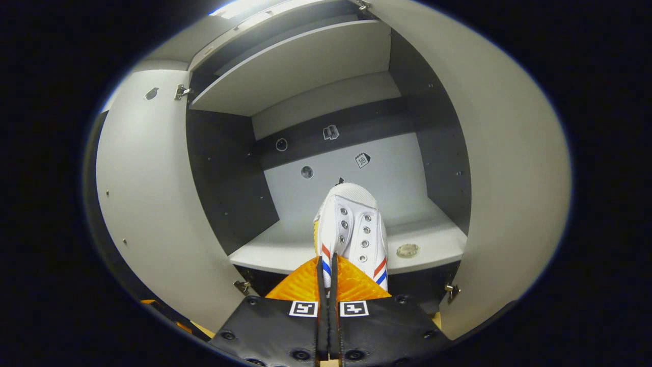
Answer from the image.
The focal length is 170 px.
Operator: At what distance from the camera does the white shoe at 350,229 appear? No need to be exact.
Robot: The white shoe at 350,229 lies at roughly 15 centimetres from the camera.
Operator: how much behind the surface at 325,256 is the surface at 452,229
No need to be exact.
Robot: Subtracting the depth of the surface at 325,256 from that of the surface at 452,229 gives 7 centimetres.
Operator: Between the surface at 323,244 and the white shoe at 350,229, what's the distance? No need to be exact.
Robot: A string stretched from the surface at 323,244 to the white shoe at 350,229 would measure 3 centimetres.
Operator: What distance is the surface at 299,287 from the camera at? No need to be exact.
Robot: The distance from the camera to the surface at 299,287 is 9 centimetres.
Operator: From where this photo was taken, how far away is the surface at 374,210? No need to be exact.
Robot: The camera is separated from the surface at 374,210 by 17 centimetres.
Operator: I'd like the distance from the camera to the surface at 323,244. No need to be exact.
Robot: The range from the camera to the surface at 323,244 is 14 centimetres.
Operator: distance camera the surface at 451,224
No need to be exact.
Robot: As far as I can tell, the surface at 451,224 is 22 centimetres from the camera.
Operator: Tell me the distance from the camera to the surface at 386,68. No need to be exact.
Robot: The surface at 386,68 lies at roughly 25 centimetres from the camera.
